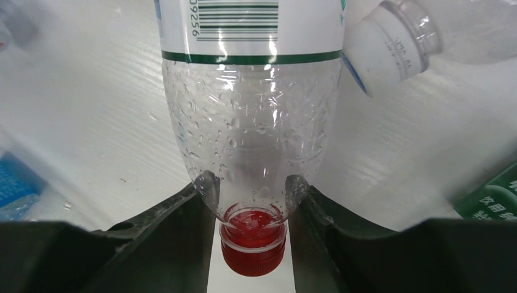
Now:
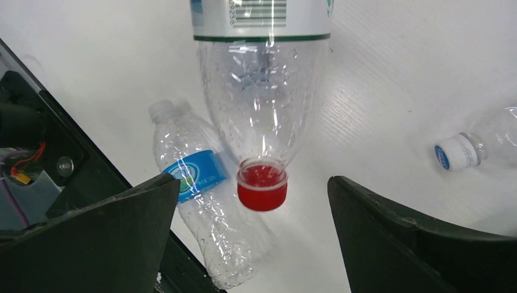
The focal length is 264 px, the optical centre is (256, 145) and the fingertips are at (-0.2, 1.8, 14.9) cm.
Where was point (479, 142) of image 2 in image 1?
[422, 15]
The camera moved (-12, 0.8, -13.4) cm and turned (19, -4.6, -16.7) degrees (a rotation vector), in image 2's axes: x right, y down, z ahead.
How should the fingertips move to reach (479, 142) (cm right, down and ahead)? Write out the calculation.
Match in image 1: (422, 15)
Lens distortion: small
Without the rotation = (422, 15) rotated by (-19, 4.6, 16.7) degrees = (458, 160)
Disparity in x = 458 - 479 = -21 px
Pixels from centre = 458 - 256 = 202 px
Depth = (focal length * move right - pixels from centre * move ahead) / disparity = (264 * (-12) - 202 * (-13.4)) / (-21) = (-3168 - (-2706.8)) / (-21) = -461.2 / (-21) = 22.0 cm
Right of the camera ≈ 18.9 cm
Down from the camera ≈ -0.2 cm
Offset = (right, down, depth) - fingertips = (18.9, -0.2, 22.0) - (-0.2, 1.8, 14.9) = (19.1, -2.0, 7.1) cm
Would the fingertips close on that exact spot? no
